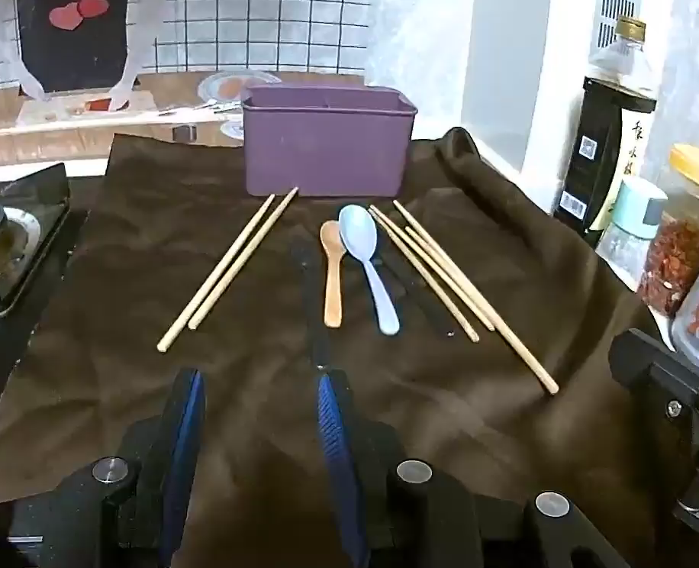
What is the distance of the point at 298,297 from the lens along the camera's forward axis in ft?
1.22

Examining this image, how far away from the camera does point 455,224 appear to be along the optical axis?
19.63 inches

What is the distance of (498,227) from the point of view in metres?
0.50

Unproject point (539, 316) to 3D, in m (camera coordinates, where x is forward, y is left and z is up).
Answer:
(0.382, -0.164, -0.029)

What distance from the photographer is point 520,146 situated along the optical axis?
1.682 feet

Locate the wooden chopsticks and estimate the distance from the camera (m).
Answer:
[227, 269], 0.389 m

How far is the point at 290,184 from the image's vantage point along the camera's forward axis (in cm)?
50.6

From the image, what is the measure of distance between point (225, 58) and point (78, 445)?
0.51 metres

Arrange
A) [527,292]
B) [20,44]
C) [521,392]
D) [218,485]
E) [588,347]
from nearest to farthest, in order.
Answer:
[218,485], [521,392], [588,347], [527,292], [20,44]

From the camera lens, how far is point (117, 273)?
0.35 metres

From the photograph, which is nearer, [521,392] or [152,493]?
[152,493]

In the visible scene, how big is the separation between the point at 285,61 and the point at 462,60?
257 mm

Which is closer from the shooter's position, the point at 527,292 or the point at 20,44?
the point at 527,292

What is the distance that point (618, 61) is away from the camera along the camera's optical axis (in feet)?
1.46

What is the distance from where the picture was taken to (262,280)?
382 millimetres

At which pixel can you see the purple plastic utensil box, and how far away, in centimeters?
[328, 143], 48.3 centimeters

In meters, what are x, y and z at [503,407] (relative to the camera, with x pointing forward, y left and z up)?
(0.296, -0.105, -0.082)

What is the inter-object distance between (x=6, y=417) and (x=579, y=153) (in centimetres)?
54.4

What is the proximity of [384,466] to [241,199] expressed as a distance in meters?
0.44
